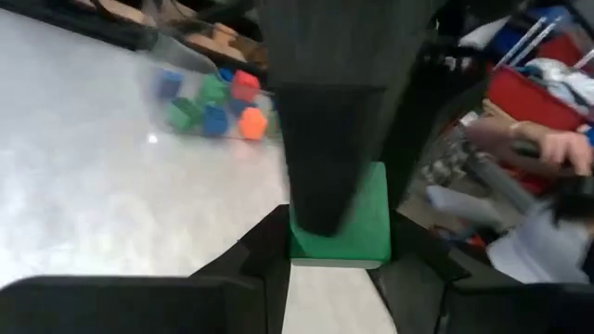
- true width of the small blue block located at (215,117): 28mm
- the green block located at (184,114) physical width: 35mm
